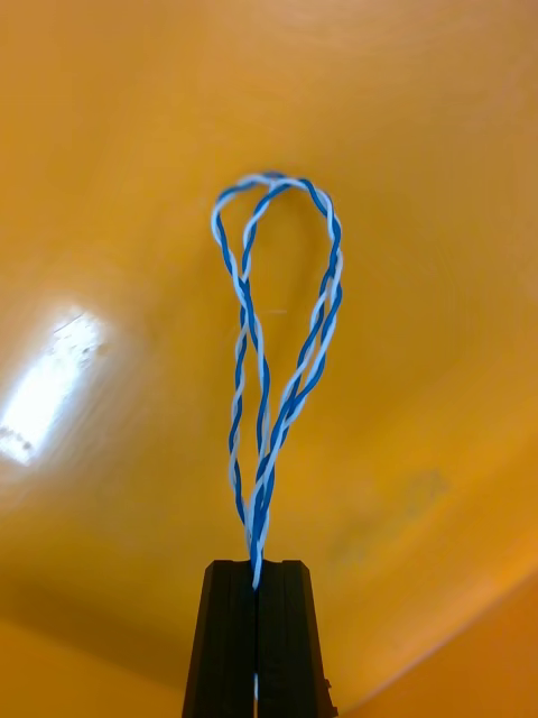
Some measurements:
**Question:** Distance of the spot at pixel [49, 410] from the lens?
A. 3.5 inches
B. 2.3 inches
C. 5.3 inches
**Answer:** C

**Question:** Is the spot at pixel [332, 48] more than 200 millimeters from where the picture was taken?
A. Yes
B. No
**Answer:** B

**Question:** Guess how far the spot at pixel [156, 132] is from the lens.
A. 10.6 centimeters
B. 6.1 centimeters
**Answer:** A

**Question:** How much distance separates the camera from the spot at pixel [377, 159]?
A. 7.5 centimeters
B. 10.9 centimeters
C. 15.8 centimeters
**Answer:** B

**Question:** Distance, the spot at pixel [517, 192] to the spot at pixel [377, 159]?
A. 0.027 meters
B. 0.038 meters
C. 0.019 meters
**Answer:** B

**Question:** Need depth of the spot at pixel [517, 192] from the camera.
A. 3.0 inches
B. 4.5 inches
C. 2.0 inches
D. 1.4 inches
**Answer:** B

